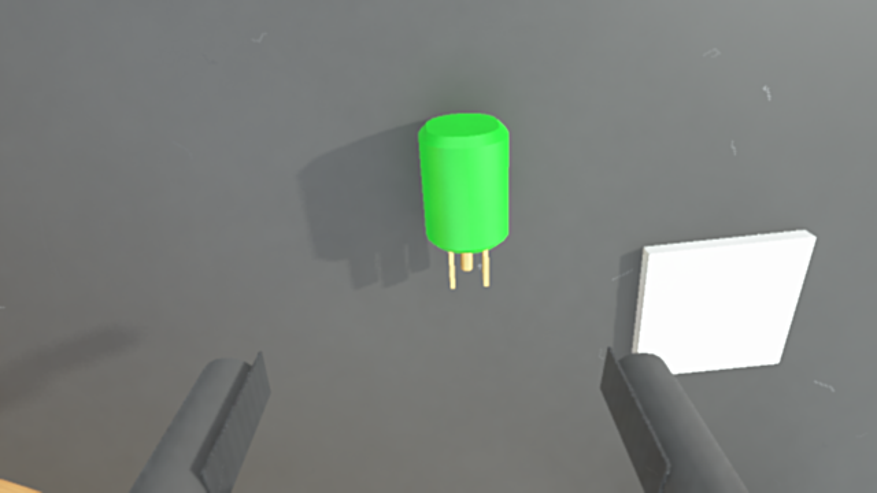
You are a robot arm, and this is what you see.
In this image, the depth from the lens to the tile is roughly 215mm.
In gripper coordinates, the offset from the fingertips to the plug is 10mm right, 15mm up and 69mm forward.
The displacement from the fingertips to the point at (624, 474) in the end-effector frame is 109mm right, 177mm down and 109mm forward.
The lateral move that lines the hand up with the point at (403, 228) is 12mm left.
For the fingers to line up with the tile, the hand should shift 127mm right.
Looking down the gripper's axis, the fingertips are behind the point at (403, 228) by 105mm.
